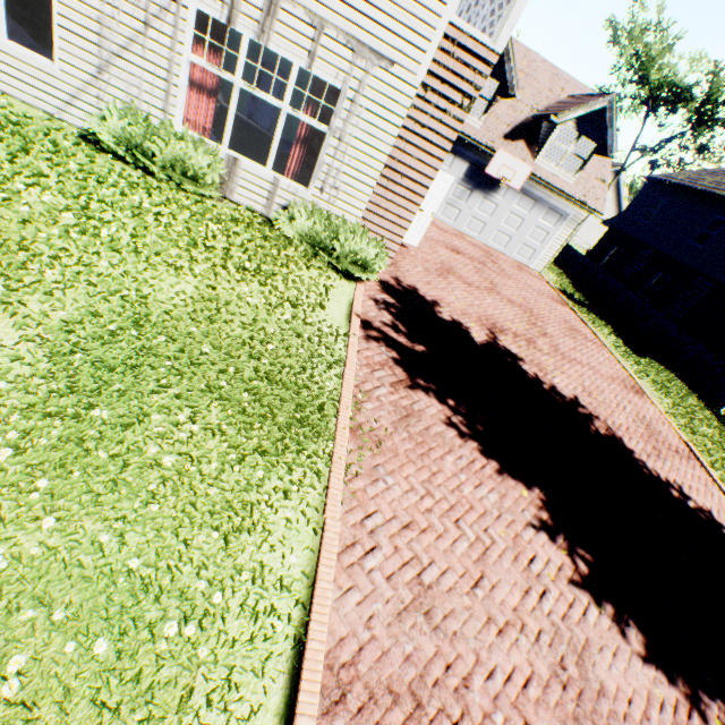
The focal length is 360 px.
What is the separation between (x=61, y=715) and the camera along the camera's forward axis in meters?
2.47

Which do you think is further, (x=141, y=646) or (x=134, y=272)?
(x=134, y=272)

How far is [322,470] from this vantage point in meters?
4.65

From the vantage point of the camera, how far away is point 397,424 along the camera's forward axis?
5738 mm

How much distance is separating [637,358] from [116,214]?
54.8 ft

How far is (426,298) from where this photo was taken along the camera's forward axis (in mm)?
9484

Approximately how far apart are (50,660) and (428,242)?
45.1 feet

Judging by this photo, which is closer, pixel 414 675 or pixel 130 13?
pixel 414 675

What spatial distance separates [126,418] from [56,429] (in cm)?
60

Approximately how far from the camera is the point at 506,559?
4.91 metres

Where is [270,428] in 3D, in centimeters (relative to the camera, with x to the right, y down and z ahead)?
(-119, 86, 468)

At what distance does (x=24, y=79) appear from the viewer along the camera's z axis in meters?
6.85

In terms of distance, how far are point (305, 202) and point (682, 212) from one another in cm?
2493

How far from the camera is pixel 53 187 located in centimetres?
555

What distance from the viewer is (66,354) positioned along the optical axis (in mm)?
4227

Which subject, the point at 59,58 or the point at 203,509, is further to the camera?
the point at 59,58

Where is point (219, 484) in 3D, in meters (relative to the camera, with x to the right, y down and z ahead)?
(-1.54, 1.31, 3.90)

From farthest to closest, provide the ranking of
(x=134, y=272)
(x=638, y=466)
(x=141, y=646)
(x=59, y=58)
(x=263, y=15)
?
(x=638, y=466), (x=59, y=58), (x=263, y=15), (x=134, y=272), (x=141, y=646)

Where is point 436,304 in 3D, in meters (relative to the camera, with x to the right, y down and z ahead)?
(1.95, -1.53, 9.51)

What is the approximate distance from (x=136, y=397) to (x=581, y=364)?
1149 centimetres

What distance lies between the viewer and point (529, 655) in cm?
416

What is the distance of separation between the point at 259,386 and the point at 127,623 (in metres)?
2.79

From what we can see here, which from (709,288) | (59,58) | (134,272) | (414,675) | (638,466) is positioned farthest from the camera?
(709,288)
